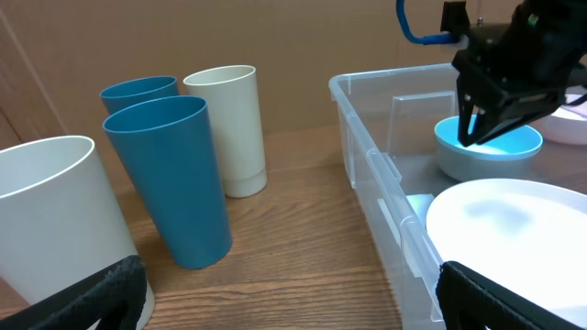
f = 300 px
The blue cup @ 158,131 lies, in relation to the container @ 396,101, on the left side of it in the image.
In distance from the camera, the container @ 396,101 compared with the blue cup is farther.
